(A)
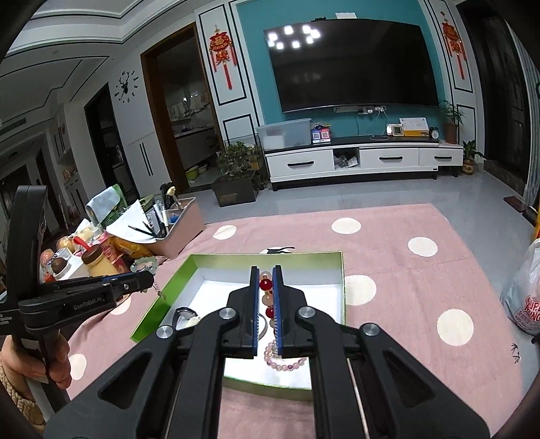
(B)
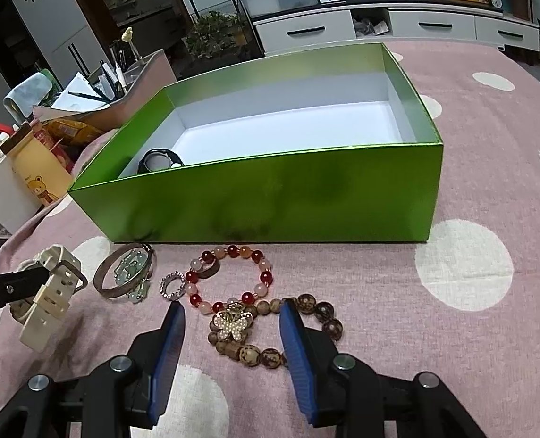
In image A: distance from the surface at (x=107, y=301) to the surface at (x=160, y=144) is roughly 9.0 feet
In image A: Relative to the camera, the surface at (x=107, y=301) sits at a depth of 0.4 feet.
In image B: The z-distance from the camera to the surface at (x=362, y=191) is 0.5 feet.
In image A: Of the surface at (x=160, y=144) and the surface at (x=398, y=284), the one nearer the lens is the surface at (x=398, y=284).
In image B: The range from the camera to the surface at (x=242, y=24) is 5.4 feet.
